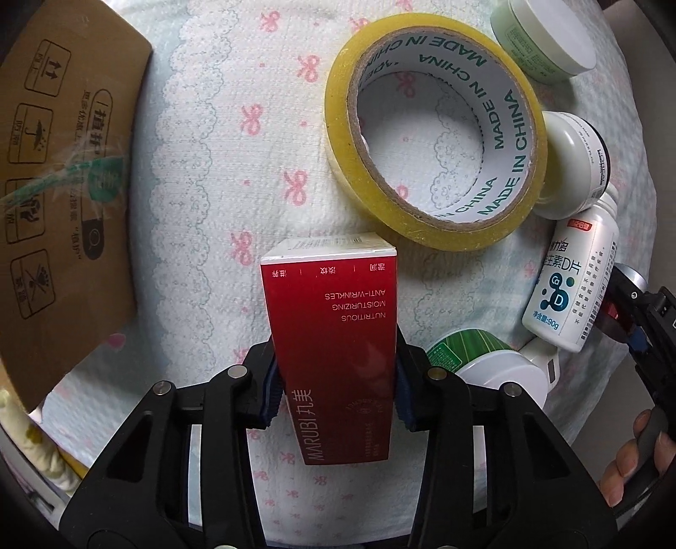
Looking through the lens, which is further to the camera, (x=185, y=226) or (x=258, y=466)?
(x=258, y=466)

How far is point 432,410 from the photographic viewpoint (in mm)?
62

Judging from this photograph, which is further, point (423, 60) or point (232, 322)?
point (232, 322)

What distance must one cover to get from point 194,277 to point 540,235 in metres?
0.198

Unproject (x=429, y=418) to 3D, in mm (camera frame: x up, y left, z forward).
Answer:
(-45, -26, 60)

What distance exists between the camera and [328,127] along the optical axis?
0.237ft

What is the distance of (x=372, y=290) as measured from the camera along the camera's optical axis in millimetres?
73

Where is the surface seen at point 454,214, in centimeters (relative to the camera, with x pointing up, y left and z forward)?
(1.9, -4.9, 10.2)

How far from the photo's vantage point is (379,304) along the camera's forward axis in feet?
0.244

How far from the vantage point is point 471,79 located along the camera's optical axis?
0.087 m

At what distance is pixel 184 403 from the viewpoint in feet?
0.203

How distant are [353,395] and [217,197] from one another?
0.101m

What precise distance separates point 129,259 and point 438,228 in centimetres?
15.5

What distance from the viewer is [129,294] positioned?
0.111m

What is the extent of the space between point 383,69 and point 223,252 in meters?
0.113

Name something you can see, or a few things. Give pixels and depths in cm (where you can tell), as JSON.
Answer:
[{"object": "red MARUBI carton", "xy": [333, 346], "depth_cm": 7.7}, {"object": "green-labelled tub", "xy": [477, 359], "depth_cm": 10.4}, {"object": "yellow tape roll", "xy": [435, 131], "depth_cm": 10.8}, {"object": "pale green jar", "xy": [545, 38]}, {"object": "cardboard box", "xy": [63, 168]}, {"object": "white pill bottle", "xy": [570, 278]}]

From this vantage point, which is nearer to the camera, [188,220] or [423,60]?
[423,60]

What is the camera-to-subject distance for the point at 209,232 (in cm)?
11.2
